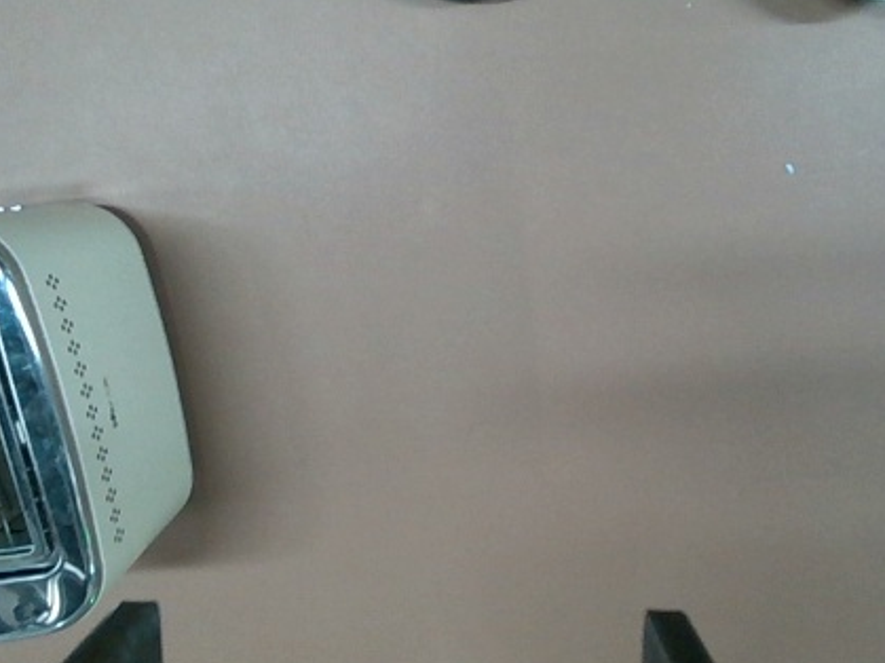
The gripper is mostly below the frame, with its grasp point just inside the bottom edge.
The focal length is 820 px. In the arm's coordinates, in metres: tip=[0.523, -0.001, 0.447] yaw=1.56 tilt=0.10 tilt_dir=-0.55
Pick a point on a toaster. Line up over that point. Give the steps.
Toaster: at (13, 326)
Going straight down, the gripper lands at: (470, 325)
Gap right in the picture: about -0.240 m
Gap up in the picture: about 0.029 m
Picture right, in the arm's axes = (cos(yaw), sin(yaw)) = (cos(1.56), sin(1.56)) = (0.011, 1.000)
Picture up, in the arm's axes = (-sin(yaw), cos(yaw)) = (-1.000, 0.011)
Move = gap right * picture right + gap up * picture up = -0.240 * (0.011, 1.000) + 0.029 * (-1.000, 0.011) = (-0.032, -0.240) m
Target = tip + move = (0.523, -0.001) + (-0.032, -0.240) = (0.491, -0.241) m
Length of the move = sqrt((-0.032)^2 + (-0.240)^2) = 0.242 m
Lined up before moving (within 0.02 m)? 0.242 >= 0.02, so no
